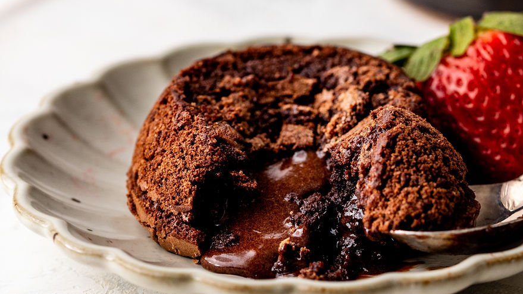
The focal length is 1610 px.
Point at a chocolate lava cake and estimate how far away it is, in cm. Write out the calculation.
Pixel: (294, 165)
Edge pixels: (132, 159), (464, 171)
Size in the image = sqrt((464 - 132)^2 + (171 - 159)^2) = 332 px
Physical size ≈ 8.1 cm
Depth = focal length * physical size / size in the image = 1610 * 8.1 / 332 = 39.3 cm
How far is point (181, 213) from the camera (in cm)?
38.9
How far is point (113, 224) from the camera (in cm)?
40.1
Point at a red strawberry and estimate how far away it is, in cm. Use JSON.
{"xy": [495, 90], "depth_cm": 41.2}
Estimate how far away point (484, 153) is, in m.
0.42
